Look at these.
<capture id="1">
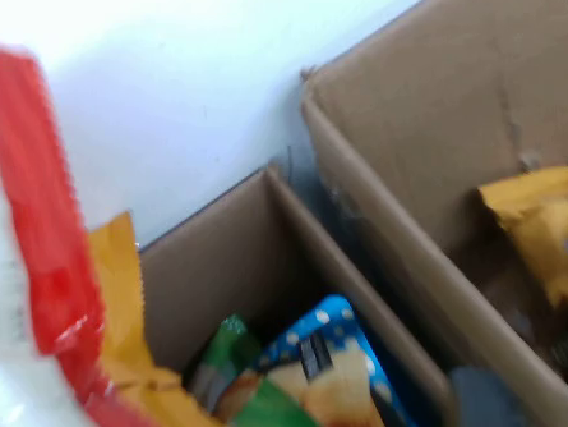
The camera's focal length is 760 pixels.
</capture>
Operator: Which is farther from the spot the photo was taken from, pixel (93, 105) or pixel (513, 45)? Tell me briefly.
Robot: Pixel (513, 45) is the farther one.
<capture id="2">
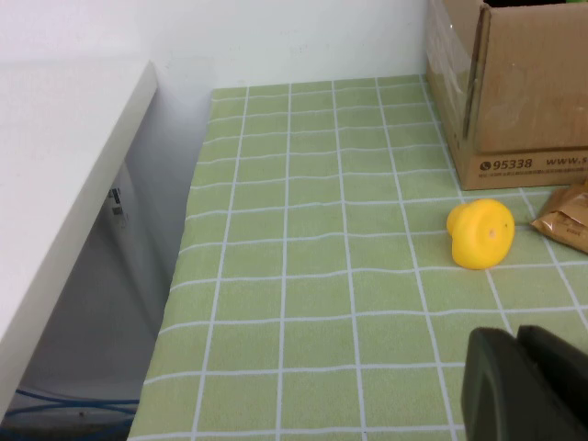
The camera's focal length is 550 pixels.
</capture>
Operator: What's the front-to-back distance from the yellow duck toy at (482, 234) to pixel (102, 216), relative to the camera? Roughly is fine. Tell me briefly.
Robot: I'd say 268 millimetres.
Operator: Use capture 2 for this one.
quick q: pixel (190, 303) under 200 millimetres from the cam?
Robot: no
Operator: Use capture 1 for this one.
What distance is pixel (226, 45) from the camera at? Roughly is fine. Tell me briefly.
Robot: Roughly 304 millimetres from the viewpoint.
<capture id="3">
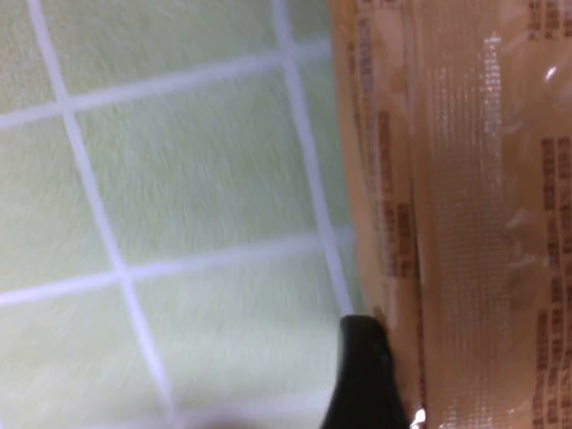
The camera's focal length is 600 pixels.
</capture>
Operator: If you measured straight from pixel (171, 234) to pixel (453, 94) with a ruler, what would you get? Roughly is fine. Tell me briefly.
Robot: The distance is about 68 millimetres.
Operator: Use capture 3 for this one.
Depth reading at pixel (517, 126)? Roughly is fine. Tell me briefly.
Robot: Roughly 100 millimetres.
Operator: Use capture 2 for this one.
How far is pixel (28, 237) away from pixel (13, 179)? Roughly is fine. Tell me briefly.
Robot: Looks like 84 millimetres.
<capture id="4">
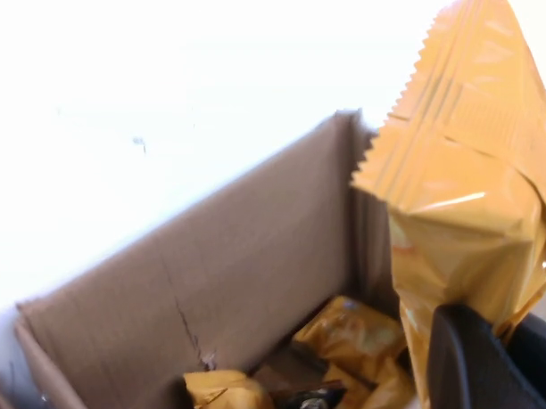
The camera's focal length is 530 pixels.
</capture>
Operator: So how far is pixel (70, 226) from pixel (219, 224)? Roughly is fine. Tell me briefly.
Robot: Straight line: 97 millimetres.
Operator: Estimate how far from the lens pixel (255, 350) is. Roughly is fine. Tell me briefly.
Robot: Roughly 458 millimetres.
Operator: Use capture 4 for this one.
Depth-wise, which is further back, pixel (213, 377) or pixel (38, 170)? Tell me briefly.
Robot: Pixel (213, 377) is further away.
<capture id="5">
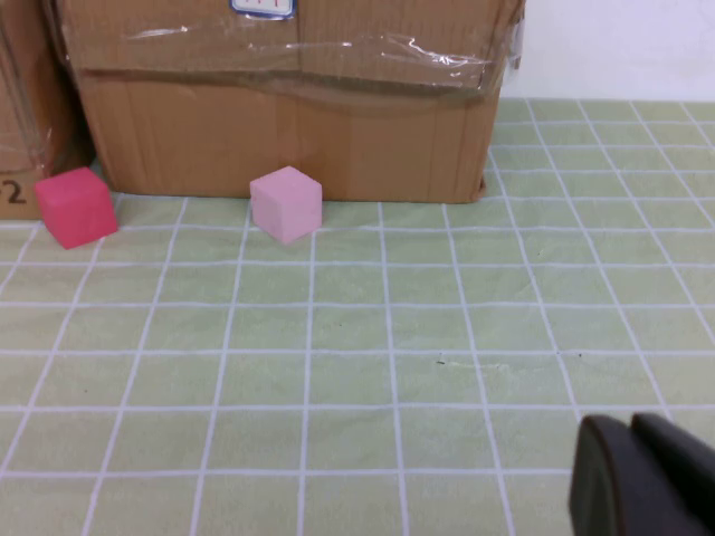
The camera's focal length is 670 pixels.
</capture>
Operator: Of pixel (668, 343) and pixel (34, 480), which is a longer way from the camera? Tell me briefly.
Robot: Pixel (668, 343) lies farther out.
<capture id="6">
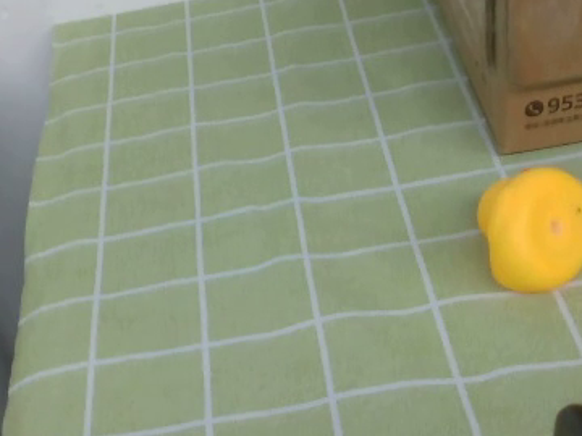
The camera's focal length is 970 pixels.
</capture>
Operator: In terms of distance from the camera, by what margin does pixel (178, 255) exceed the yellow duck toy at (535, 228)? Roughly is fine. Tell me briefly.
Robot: By about 62 millimetres.
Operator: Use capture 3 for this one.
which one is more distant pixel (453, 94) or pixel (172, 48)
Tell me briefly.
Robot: Pixel (172, 48) is further.
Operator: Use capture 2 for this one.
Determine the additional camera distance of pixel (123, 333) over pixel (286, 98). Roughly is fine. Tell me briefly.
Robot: The gap is 189 millimetres.
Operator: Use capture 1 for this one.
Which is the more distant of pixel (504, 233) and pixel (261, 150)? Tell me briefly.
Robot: Farther: pixel (504, 233)
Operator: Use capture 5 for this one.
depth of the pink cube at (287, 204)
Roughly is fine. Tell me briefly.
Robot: Roughly 641 millimetres.
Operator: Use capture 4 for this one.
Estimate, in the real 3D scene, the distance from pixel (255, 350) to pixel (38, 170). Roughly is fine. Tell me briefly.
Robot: The distance is about 252 millimetres.
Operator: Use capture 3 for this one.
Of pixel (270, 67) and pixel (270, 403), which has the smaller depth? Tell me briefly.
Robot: Pixel (270, 67) is nearer the lens.
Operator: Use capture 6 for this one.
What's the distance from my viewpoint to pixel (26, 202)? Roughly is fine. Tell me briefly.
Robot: About 703 millimetres.
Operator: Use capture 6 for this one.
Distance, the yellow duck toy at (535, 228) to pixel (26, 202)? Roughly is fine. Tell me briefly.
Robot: Somewhere around 431 millimetres.
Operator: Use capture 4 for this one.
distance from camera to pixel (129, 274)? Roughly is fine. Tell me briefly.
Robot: Maybe 325 millimetres.
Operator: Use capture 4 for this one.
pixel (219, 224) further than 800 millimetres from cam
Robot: no
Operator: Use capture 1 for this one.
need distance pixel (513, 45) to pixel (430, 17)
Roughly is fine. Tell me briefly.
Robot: approx 54 millimetres
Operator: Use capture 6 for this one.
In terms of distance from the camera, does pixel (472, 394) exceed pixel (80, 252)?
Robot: no
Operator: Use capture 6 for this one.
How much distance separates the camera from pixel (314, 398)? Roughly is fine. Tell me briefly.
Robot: It's 373 millimetres away.
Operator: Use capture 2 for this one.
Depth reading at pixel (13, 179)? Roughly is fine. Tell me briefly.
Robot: Approximately 453 millimetres.
